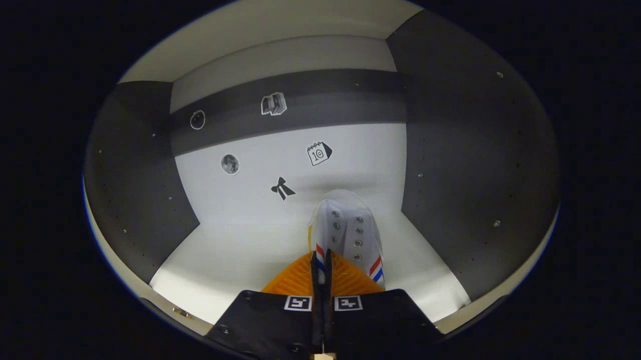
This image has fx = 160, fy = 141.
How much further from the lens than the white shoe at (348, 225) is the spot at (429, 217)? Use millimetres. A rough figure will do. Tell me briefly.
44 millimeters behind.

